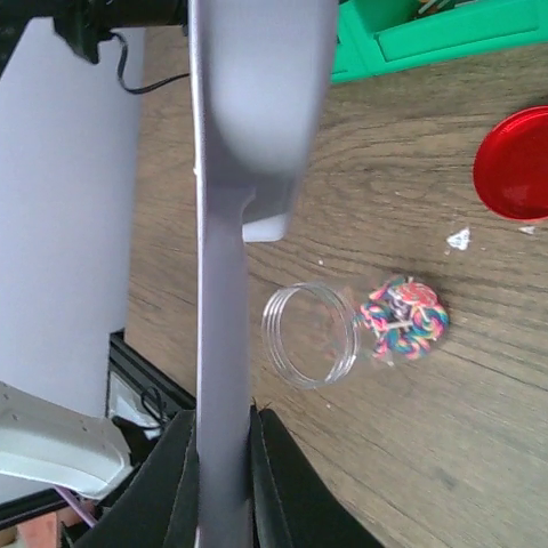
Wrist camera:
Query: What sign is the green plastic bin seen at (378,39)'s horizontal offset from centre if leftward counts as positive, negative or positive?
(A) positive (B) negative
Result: B
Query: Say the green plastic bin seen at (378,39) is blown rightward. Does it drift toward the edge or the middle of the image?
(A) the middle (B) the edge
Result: B
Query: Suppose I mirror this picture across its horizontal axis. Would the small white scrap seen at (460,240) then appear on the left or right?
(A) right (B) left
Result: A
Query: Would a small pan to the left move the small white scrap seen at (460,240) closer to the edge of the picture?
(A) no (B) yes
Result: B
